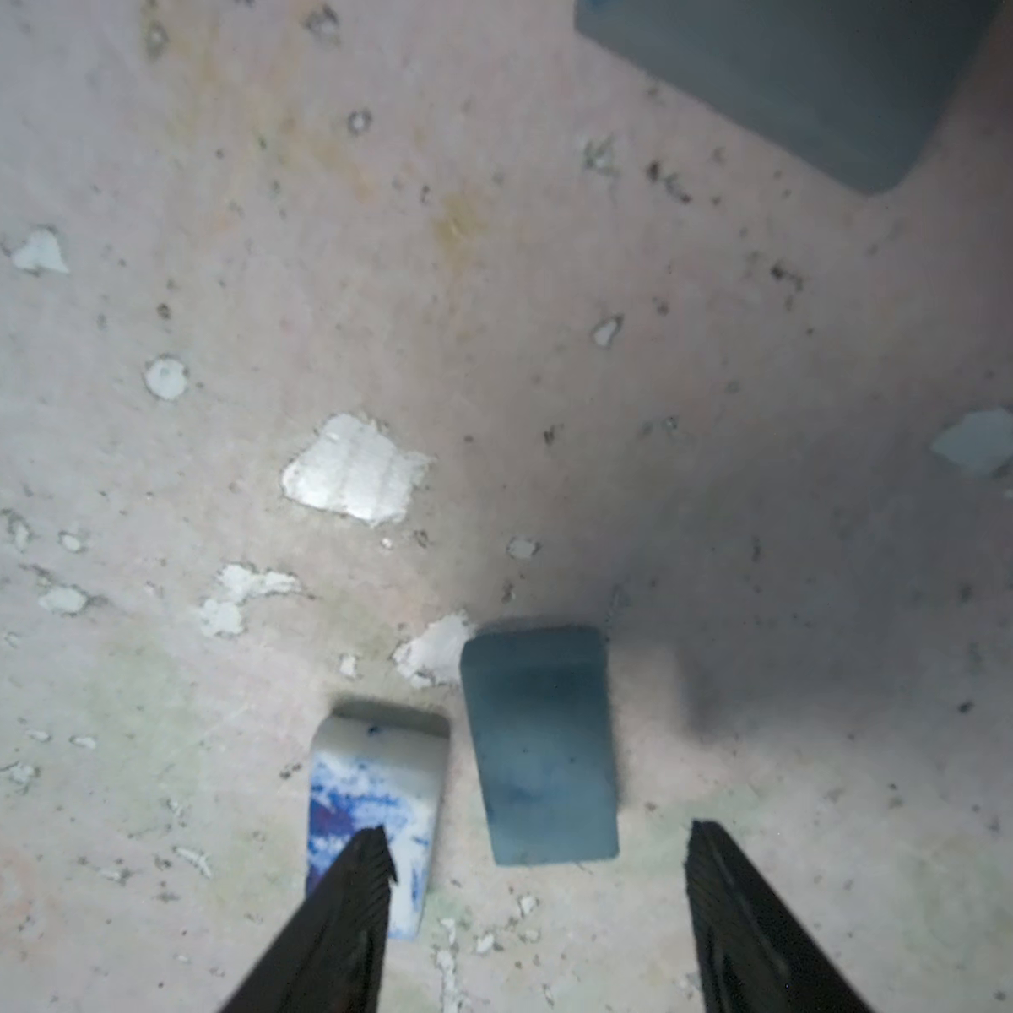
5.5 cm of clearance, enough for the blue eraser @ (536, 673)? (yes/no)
yes
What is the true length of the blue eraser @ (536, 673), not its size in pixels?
4.4 cm
